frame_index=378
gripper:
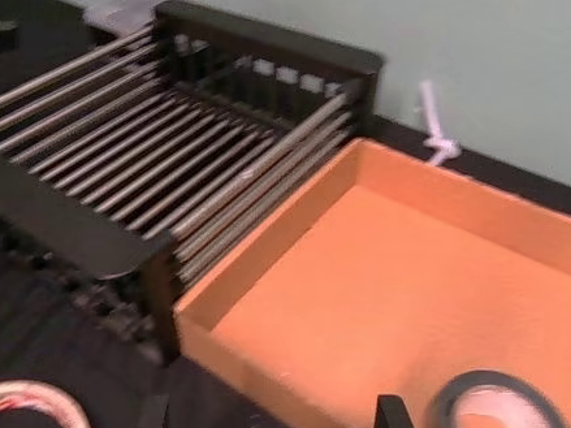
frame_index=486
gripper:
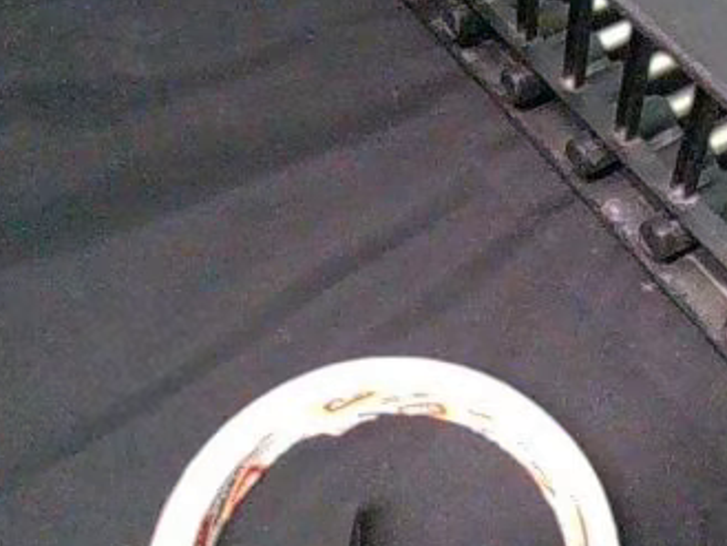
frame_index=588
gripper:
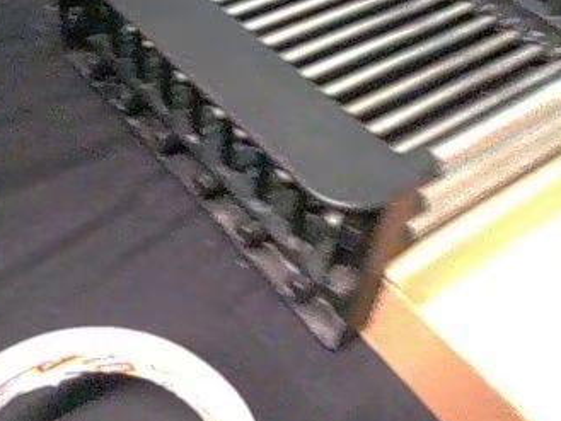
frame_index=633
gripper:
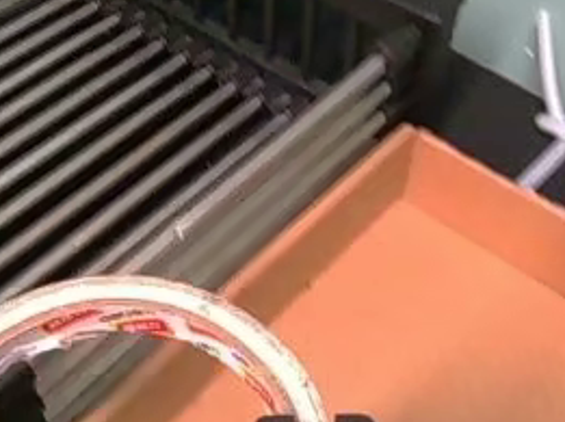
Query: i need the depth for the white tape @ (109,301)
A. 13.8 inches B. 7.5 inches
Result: B.
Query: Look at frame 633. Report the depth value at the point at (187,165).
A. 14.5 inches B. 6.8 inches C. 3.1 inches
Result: A.
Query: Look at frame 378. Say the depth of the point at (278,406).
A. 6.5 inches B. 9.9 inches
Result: B.
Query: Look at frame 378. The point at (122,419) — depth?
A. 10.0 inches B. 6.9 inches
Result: A.
